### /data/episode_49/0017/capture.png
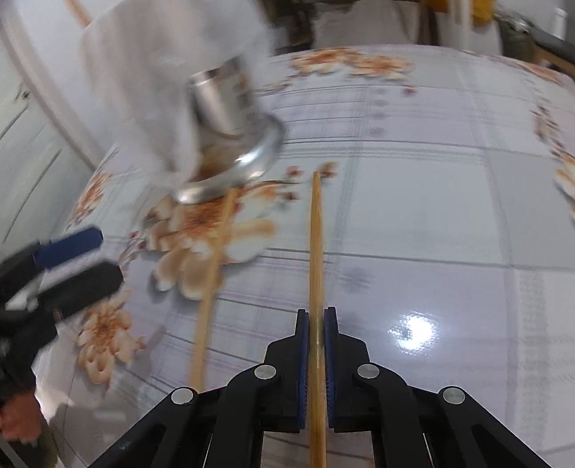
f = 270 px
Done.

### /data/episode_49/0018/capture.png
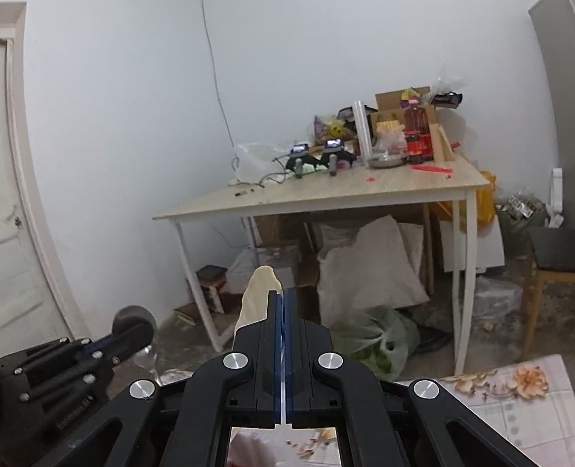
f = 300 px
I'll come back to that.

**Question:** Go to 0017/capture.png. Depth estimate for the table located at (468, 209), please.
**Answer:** 0.131 meters

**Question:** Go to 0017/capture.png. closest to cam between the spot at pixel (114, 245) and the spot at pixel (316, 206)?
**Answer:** the spot at pixel (316, 206)

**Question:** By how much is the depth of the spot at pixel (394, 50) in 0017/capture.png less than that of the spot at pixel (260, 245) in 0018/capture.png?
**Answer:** 1.272 meters

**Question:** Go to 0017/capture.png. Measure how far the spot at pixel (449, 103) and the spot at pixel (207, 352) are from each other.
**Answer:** 0.266 meters

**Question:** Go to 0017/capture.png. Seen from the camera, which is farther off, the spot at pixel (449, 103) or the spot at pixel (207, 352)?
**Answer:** the spot at pixel (449, 103)

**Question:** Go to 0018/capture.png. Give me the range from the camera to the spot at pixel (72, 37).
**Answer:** 1.119 meters

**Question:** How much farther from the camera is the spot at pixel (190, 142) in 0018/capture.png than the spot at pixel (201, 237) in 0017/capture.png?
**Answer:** 1.864 meters

